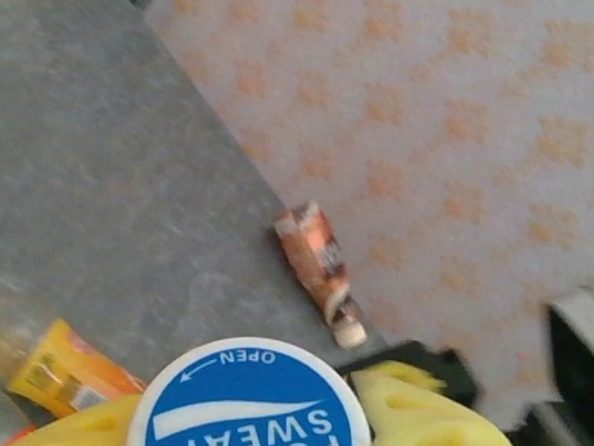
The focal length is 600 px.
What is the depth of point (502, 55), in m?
0.600
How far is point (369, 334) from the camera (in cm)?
72.6
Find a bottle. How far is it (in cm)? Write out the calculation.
Position in the image: (28, 345)
Edge pixels: (5, 385), (58, 318)
Size in the image = sqrt((58 - 5)^2 + (385 - 318)^2) = 85 px
Physical size ≈ 5.9 cm
Depth = focal length * physical size / size in the image = 600 * 5.9 / 85 = 41.6 cm
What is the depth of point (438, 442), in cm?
7.1
